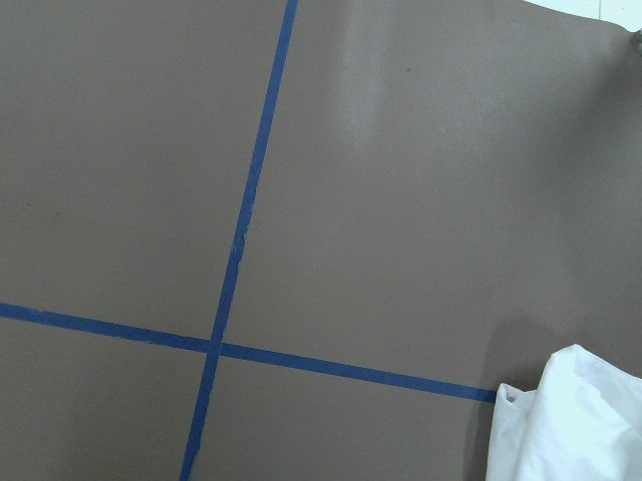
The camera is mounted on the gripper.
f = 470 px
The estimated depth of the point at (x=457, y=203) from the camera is 42.3 cm.
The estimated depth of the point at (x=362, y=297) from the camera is 39.0 cm.
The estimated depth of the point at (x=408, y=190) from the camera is 41.7 cm.
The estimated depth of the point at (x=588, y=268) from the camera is 43.2 cm.
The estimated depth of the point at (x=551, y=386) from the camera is 38.9 cm.
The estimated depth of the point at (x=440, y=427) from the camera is 37.9 cm.
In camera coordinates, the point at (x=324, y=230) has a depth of 39.7 cm.
